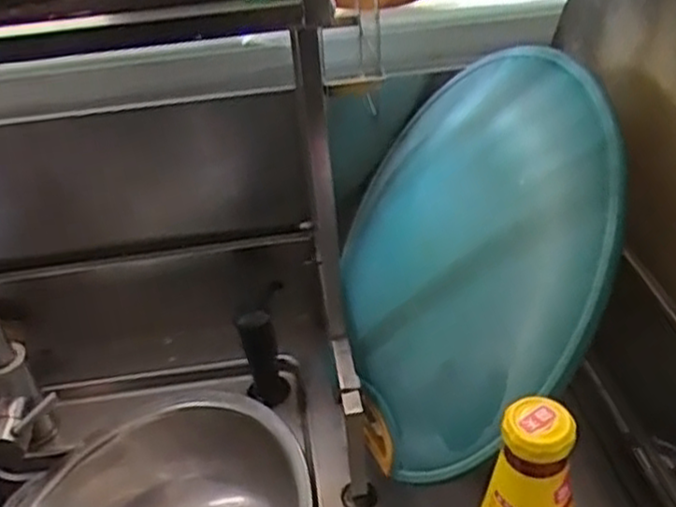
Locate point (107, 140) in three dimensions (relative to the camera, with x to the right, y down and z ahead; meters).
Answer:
(-0.231, -0.113, 0.748)

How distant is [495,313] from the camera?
1.706ft

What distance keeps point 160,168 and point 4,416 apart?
0.308 metres

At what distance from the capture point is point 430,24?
69.5cm

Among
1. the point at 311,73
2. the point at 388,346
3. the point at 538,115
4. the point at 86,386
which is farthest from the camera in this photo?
the point at 86,386

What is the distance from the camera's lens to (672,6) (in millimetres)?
491

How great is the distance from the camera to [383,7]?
2.258 ft

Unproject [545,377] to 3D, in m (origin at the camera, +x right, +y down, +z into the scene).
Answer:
(0.131, 0.078, 0.471)

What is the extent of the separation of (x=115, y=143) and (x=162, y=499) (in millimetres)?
357

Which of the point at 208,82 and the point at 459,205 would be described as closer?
the point at 459,205

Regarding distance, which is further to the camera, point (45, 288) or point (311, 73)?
point (45, 288)

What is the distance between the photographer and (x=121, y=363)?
34.43 inches

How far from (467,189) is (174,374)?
15.88 inches

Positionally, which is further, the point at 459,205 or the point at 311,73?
the point at 459,205

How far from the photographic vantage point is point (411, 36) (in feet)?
2.236

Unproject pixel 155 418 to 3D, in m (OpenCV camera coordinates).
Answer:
(-0.177, 0.160, 0.724)

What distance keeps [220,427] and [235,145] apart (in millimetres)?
312

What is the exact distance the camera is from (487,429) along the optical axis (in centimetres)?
50.2

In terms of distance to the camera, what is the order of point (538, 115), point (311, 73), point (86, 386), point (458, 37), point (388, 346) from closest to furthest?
point (311, 73), point (538, 115), point (388, 346), point (458, 37), point (86, 386)

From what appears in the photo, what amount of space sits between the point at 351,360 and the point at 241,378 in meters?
0.212

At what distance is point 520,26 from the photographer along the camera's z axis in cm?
75.1

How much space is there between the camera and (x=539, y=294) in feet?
1.614

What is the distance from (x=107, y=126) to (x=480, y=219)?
0.371 m
